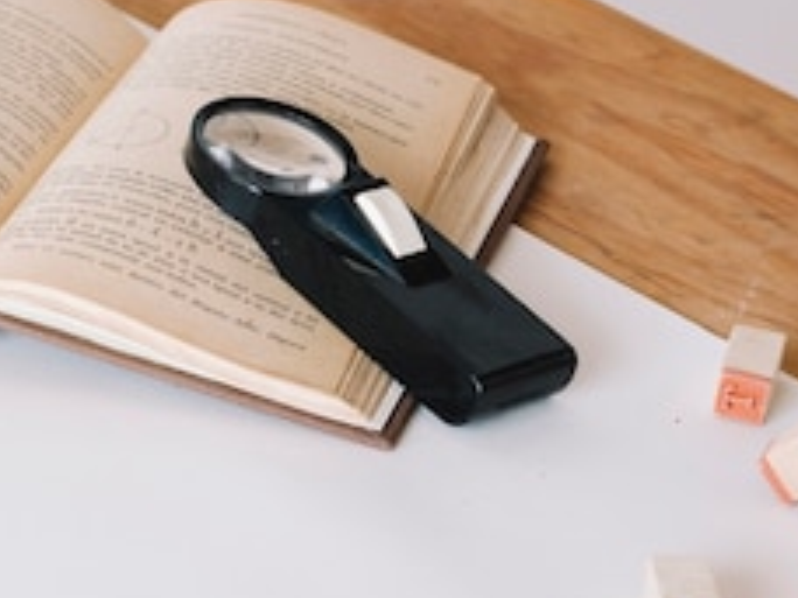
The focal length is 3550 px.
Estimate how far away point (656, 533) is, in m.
0.913
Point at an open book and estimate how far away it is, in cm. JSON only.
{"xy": [22, 162], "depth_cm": 101.4}
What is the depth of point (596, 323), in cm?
98.0
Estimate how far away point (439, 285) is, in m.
0.961
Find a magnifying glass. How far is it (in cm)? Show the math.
Location: (372, 260)
Endpoints: (201, 110), (540, 396)
Size in the image = sqrt((540 - 201)^2 + (396 - 110)^2) = 444 px
Physical size: about 12.0 cm
Depth = focal length * physical size / size in the image = 3550 * 12.0 / 444 = 95.9 cm
